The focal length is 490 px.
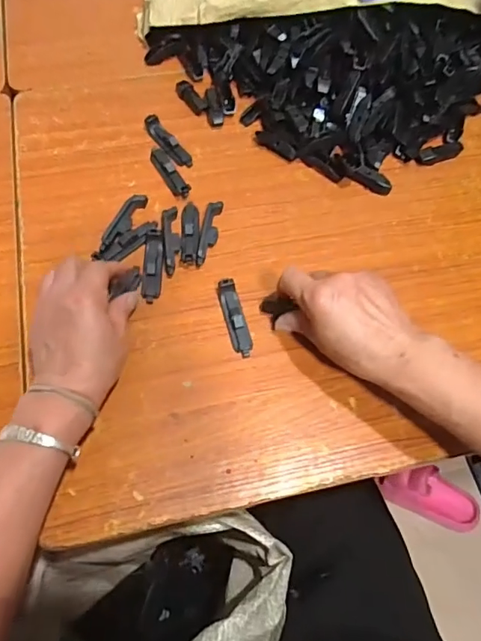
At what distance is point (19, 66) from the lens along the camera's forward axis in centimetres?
58.4

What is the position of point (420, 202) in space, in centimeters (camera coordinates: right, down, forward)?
(19.6, -12.9, 53.1)

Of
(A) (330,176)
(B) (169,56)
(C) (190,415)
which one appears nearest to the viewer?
(C) (190,415)

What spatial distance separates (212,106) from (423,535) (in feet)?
3.061

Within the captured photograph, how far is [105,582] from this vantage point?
0.556m

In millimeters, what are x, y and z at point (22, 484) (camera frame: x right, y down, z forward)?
(-146, 110, 324)

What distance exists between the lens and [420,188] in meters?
0.540

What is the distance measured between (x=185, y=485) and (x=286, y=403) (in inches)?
4.34

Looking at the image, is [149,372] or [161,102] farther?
[161,102]

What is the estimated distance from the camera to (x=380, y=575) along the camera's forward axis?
468mm

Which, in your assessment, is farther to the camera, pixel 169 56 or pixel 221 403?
pixel 169 56

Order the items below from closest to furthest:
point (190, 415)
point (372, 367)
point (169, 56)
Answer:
1. point (372, 367)
2. point (190, 415)
3. point (169, 56)

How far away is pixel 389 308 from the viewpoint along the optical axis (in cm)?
38.6

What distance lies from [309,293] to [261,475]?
156mm

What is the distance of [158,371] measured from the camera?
435mm

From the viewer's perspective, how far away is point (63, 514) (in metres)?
0.384

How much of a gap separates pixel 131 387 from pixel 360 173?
329 millimetres

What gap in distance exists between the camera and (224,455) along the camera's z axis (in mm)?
408

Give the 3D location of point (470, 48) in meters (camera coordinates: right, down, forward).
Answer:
(0.289, -0.341, 0.612)

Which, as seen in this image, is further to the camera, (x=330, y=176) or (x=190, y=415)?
(x=330, y=176)

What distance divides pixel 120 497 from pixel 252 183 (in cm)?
33.9

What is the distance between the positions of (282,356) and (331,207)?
6.99 inches

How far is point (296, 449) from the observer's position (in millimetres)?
416
